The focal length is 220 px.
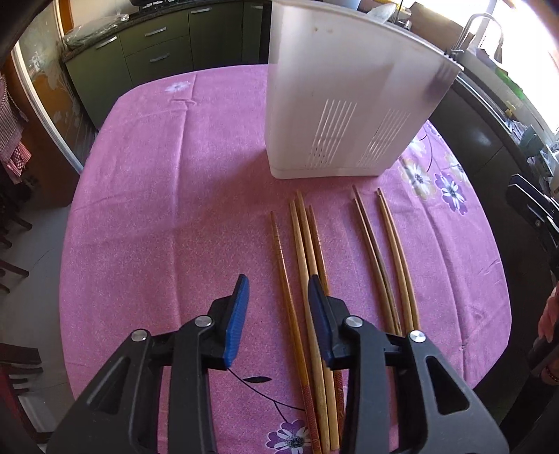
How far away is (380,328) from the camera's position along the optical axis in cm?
15.5

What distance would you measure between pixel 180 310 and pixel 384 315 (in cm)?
17.0

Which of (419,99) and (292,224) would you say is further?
(292,224)

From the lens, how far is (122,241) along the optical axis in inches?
6.42

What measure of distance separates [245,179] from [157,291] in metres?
0.13

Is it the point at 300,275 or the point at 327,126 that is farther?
the point at 300,275

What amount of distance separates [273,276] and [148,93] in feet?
1.18

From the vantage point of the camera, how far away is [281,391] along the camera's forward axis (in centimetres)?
12.9

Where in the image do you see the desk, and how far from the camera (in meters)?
(157,210), 0.180 meters

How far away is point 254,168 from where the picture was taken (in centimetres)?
20.8

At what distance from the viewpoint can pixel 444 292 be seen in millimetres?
172

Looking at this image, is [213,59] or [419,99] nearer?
[419,99]

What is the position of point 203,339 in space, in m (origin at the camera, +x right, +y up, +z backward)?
(-0.028, -0.041, -0.069)

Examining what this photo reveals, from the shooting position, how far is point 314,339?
148 millimetres

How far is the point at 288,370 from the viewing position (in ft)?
0.45

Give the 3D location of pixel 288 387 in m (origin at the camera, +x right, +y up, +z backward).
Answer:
(0.008, -0.121, -0.131)

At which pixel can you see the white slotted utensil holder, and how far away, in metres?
[342, 105], 0.124 metres

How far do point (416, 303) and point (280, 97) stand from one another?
210 millimetres

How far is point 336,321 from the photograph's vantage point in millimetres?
79
